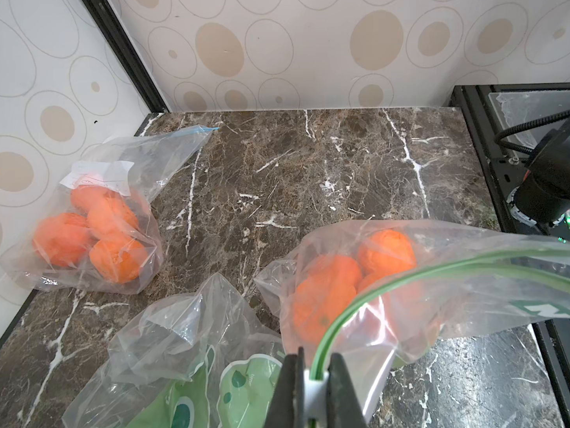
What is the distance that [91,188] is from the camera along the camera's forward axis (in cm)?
44.1

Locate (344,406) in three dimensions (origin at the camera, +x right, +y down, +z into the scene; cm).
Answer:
(1.6, 4.7, 6.7)

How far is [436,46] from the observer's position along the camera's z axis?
0.504 metres

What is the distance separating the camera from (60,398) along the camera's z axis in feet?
1.173

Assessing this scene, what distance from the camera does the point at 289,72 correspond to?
1.995ft

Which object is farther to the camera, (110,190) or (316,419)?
(110,190)

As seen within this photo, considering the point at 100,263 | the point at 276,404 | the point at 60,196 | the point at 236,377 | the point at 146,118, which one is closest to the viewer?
the point at 276,404

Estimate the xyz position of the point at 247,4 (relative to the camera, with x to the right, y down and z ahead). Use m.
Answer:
(-0.069, -0.378, 0.523)

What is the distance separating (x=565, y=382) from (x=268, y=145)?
0.542 metres

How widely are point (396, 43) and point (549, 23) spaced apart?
271mm

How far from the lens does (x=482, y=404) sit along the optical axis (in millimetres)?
262

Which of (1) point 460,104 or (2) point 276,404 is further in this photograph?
(1) point 460,104

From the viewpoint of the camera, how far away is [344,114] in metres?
0.559

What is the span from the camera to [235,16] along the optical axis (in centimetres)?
54.3

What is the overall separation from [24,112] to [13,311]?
0.298 metres

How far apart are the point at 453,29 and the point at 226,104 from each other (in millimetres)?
530

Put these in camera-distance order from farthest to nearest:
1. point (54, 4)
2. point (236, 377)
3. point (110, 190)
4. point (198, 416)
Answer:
point (54, 4), point (110, 190), point (198, 416), point (236, 377)

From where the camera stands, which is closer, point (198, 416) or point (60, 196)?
point (198, 416)

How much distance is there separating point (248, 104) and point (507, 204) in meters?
0.594

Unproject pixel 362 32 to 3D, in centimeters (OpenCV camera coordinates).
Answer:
(15.7, -33.9, 51.5)

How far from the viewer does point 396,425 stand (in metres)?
0.270

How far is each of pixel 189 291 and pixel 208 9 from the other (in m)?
0.505

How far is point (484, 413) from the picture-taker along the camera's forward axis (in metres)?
0.258
